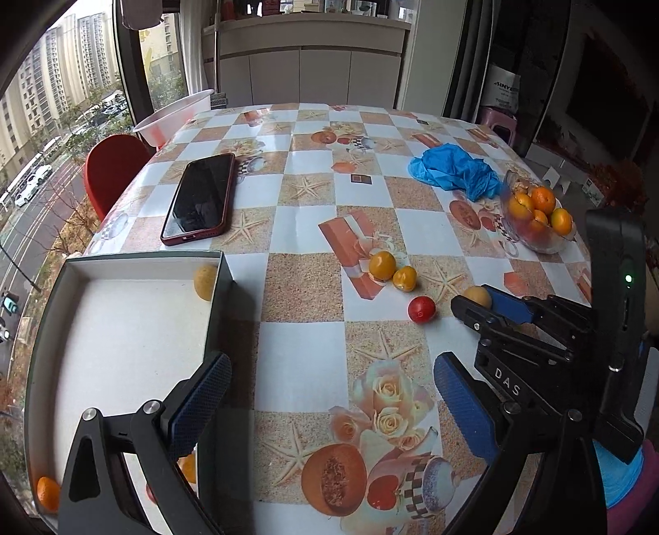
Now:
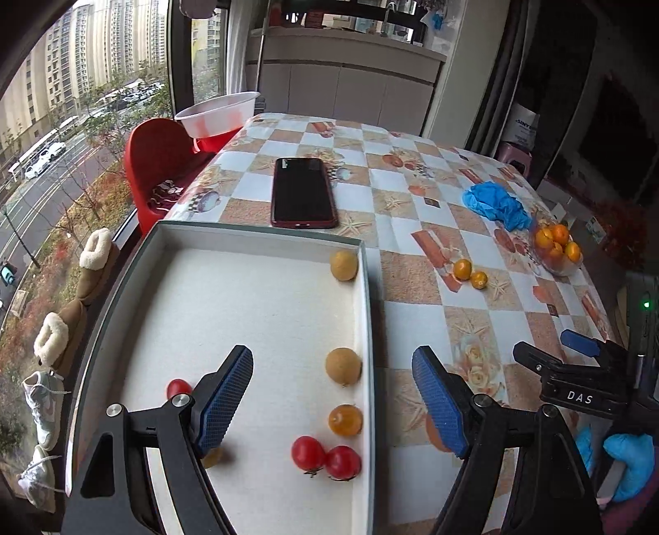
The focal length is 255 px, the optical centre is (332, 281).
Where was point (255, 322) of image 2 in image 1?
[130, 355]
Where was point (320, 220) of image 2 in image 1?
[206, 228]
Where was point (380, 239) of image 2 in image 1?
[273, 239]
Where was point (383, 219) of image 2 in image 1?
[285, 212]
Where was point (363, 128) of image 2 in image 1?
[300, 107]
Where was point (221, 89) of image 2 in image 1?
[186, 90]
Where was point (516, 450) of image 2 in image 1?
[450, 513]
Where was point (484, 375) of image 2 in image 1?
[402, 418]
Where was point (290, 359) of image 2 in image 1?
[154, 395]
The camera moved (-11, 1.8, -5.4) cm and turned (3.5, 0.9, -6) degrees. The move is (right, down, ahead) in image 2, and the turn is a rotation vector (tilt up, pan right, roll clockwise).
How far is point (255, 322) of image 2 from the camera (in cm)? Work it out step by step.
Match in image 1: (130, 355)
Lens distortion: too large to triangulate
Estimated depth ~ 20.1 cm
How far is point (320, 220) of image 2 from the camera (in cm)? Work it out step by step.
Match in image 1: (206, 228)
Lens distortion: too large to triangulate
Estimated depth ~ 28.3 cm
